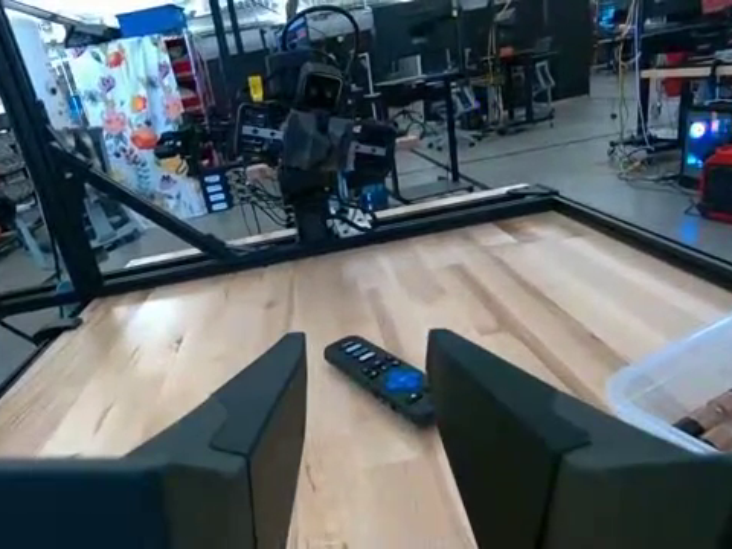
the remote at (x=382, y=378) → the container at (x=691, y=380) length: 21.1 centimeters
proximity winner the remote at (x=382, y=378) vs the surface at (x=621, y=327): the remote at (x=382, y=378)
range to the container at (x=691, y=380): 35.2 centimeters
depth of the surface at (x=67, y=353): 54.0 centimeters
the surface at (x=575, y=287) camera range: 52.0 centimeters
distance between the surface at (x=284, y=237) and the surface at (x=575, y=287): 42.2 centimeters
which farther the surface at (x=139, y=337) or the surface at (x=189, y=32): the surface at (x=189, y=32)
